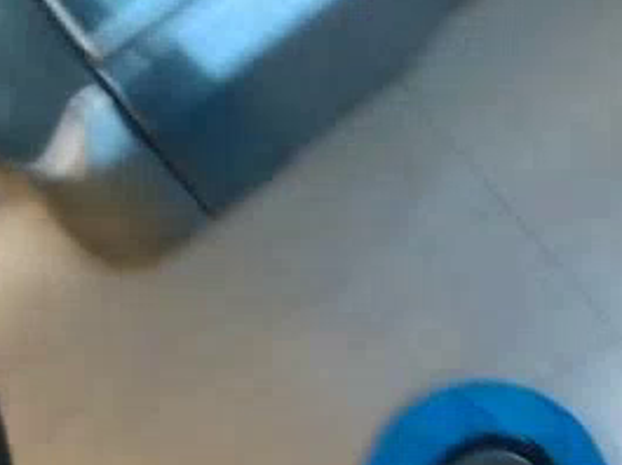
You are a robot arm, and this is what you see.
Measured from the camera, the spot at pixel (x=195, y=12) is 0.250 m away.
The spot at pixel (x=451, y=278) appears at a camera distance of 0.295 m.
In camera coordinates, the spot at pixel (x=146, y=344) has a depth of 0.298 m.
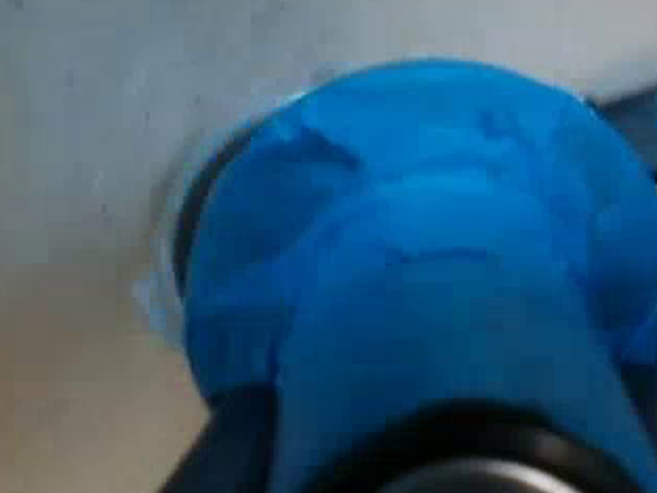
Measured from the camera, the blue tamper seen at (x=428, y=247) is 0.104 m away.
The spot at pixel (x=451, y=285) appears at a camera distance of 0.097 m.
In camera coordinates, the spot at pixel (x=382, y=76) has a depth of 0.123 m.
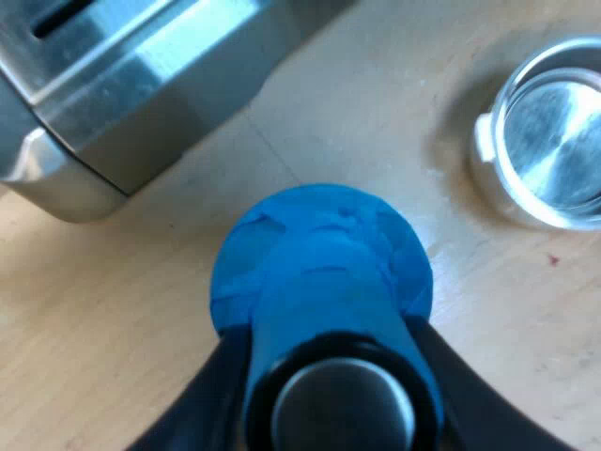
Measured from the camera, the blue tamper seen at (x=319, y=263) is 0.103 m away.
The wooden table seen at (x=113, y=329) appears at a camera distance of 0.207 m.
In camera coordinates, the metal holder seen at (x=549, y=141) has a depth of 0.198 m.
